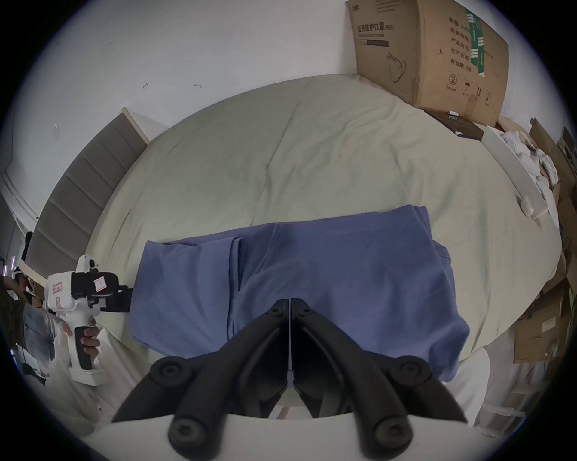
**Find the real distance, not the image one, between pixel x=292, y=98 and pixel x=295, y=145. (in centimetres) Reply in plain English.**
From pixel x=292, y=98 to pixel x=295, y=145 it is 34.6 cm.

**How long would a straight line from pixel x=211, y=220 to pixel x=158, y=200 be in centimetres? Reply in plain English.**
The segment joining pixel x=211, y=220 and pixel x=158, y=200 has a length of 23.0 cm.

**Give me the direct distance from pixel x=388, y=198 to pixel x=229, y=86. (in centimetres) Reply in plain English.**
The distance of pixel x=388, y=198 from pixel x=229, y=86 is about 106.6 cm.

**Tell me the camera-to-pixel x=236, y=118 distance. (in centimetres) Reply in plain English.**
In this image, the depth of pixel x=236, y=118 is roughly 48.6 cm.

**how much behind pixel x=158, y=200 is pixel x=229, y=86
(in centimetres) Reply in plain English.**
Subtracting the depth of pixel x=158, y=200 from that of pixel x=229, y=86 gives 37.9 cm.

